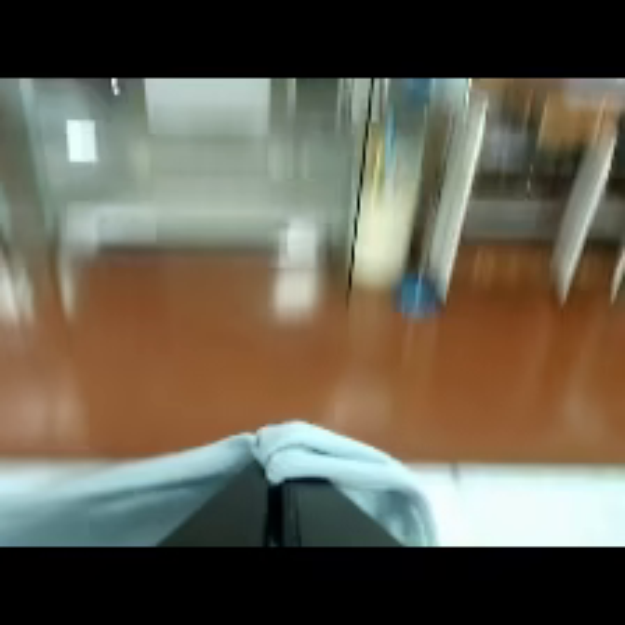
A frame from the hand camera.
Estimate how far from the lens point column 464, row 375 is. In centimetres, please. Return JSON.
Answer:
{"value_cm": 111.5}
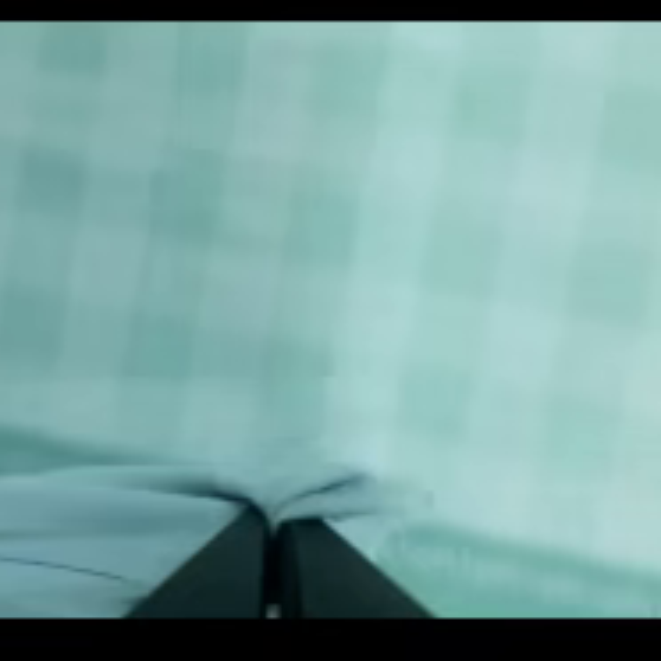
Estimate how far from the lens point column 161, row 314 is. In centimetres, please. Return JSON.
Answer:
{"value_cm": 46.8}
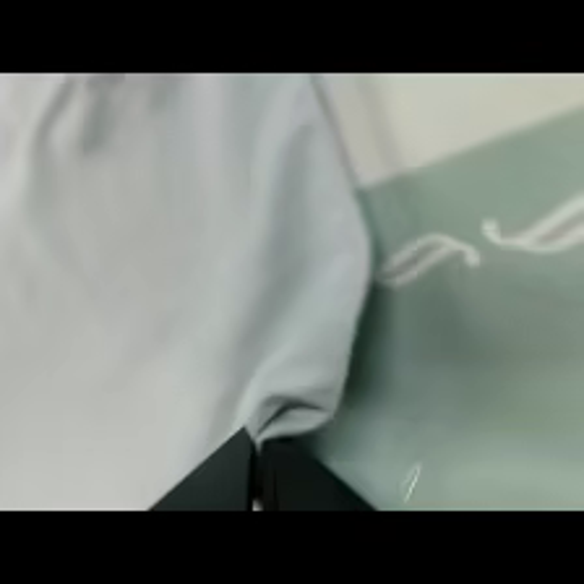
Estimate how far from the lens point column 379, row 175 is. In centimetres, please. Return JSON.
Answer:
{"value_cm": 14.1}
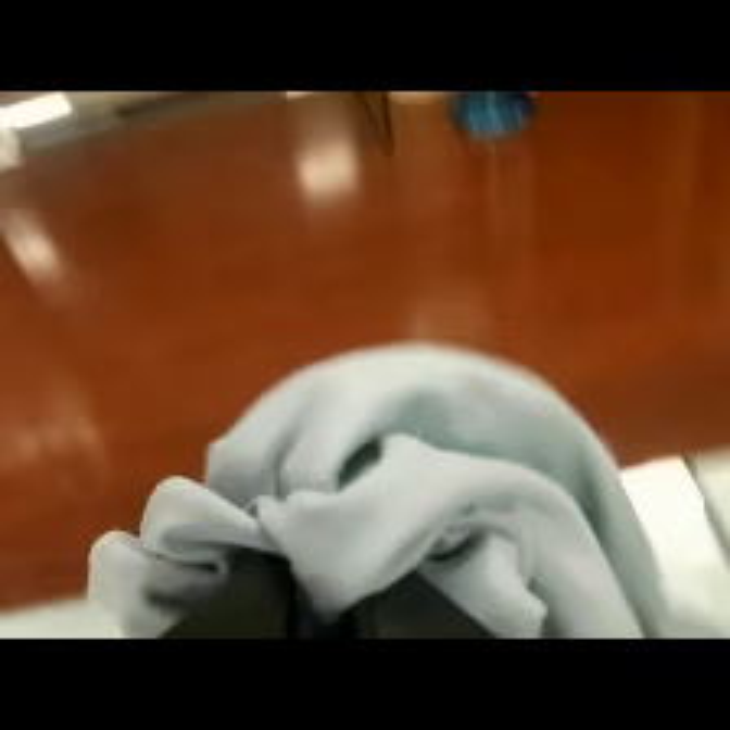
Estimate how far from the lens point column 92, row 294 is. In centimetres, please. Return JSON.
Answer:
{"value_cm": 65.8}
